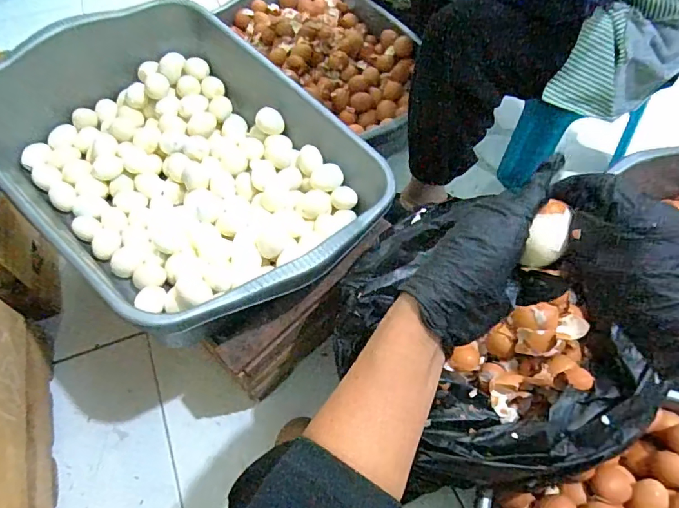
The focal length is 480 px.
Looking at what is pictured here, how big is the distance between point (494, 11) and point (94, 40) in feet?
2.112

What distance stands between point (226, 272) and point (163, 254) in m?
0.109

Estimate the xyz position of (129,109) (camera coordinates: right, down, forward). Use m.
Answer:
(-0.377, -0.259, 0.840)

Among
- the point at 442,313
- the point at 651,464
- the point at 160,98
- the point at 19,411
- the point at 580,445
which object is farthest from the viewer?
the point at 160,98

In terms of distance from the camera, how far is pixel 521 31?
667 millimetres

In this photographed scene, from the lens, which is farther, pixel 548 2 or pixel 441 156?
pixel 441 156

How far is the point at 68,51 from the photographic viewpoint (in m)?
0.779

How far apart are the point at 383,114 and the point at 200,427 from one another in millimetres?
736

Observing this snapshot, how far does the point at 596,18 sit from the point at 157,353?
2.745ft

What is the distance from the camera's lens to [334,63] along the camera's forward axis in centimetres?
109.5

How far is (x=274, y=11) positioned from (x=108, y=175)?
65.4 cm

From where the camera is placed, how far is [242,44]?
0.797 metres

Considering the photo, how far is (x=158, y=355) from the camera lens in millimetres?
813

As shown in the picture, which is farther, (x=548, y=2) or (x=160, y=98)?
(x=160, y=98)

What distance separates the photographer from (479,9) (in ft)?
2.175

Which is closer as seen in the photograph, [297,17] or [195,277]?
[195,277]

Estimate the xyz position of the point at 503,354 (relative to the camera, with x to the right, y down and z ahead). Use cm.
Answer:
(19.5, 12.1, 57.8)

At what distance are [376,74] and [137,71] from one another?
51.9 centimetres

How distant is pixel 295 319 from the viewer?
2.206ft

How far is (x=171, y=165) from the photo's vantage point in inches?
30.69

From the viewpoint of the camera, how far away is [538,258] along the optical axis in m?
0.322

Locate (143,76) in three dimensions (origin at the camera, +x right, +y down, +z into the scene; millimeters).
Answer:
(-347, -313, 828)

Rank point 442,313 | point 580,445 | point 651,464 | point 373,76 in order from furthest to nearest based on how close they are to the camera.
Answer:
point 373,76, point 651,464, point 580,445, point 442,313
